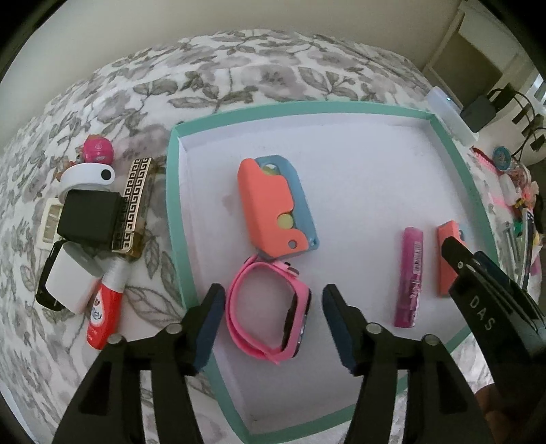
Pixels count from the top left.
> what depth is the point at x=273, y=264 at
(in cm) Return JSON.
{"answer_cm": 12.5}
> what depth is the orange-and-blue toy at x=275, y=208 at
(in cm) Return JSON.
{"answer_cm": 12.7}
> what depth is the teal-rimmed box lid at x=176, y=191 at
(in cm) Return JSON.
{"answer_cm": 12.8}
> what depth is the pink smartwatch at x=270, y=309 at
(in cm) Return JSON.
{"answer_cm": 13.1}
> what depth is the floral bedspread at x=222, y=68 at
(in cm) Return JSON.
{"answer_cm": 19.6}
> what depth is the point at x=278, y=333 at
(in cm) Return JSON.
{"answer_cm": 12.7}
